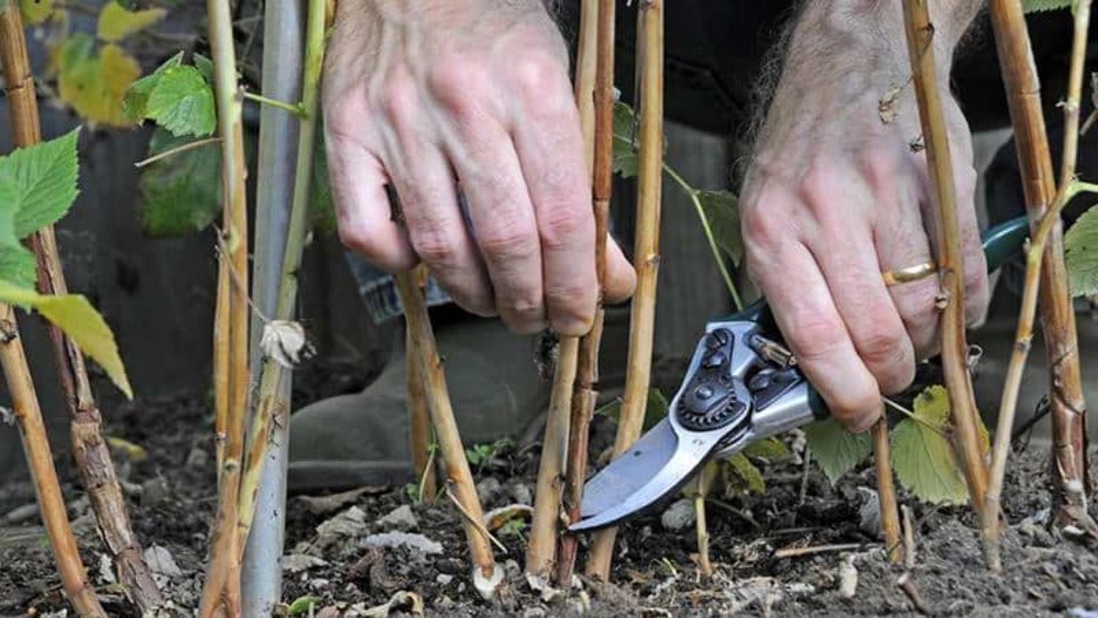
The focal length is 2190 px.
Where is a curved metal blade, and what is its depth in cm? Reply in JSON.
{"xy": [644, 474], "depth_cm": 81.5}
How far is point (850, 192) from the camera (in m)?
0.787
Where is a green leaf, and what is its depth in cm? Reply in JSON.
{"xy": [928, 451], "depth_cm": 82.6}
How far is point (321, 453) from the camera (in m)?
1.194
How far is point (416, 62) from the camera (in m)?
0.783
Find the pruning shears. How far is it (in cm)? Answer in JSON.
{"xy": [728, 403], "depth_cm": 81.5}
